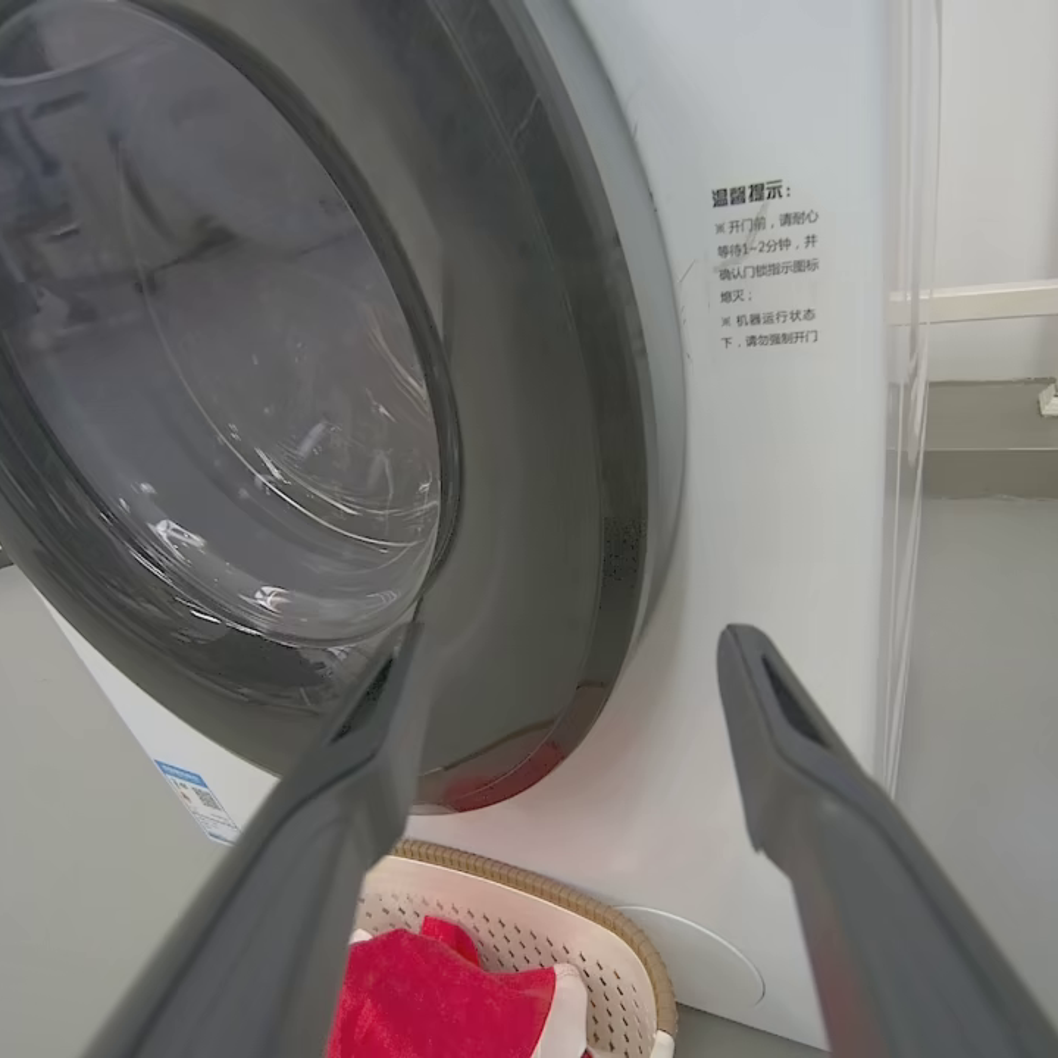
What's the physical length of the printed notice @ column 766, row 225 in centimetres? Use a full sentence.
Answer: The estimated length of the printed notice @ column 766, row 225 is 5 centimetres.
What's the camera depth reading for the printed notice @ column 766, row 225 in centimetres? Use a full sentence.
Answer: The distance between the lens and the printed notice @ column 766, row 225 is 21 centimetres.
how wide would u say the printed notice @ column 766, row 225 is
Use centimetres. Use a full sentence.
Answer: To grasp the printed notice @ column 766, row 225, the gripper must open about 3 centimetres.
